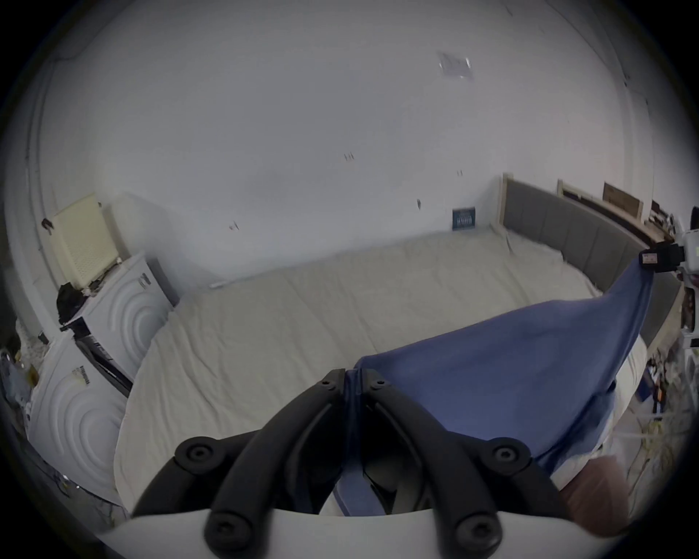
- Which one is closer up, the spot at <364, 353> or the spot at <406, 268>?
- The spot at <364, 353>
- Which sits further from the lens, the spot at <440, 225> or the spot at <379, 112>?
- The spot at <440, 225>
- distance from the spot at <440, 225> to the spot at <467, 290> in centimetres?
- 57.6cm
